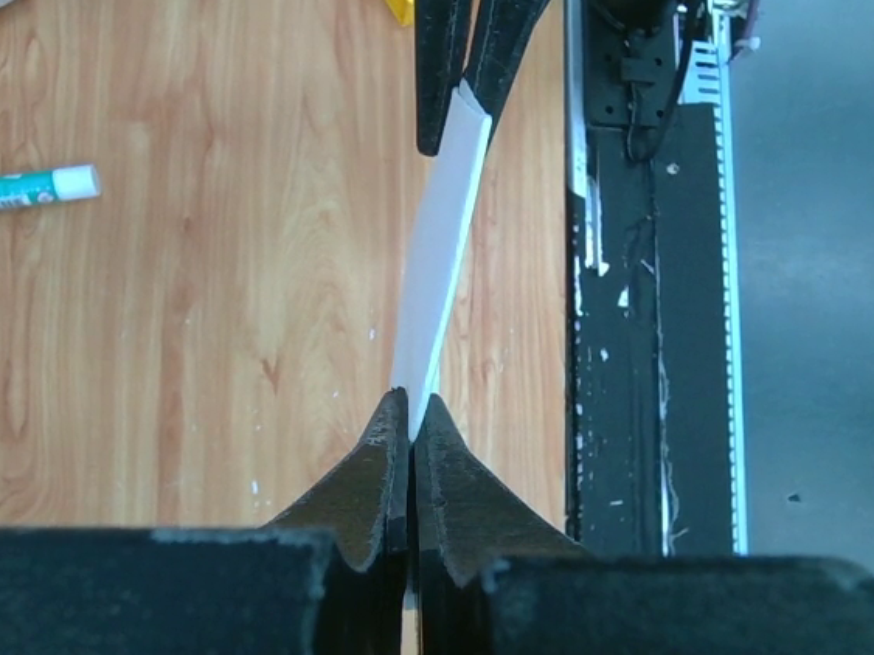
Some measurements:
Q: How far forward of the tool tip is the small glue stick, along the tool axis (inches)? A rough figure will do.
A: 10 in
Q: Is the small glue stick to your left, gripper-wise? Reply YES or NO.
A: YES
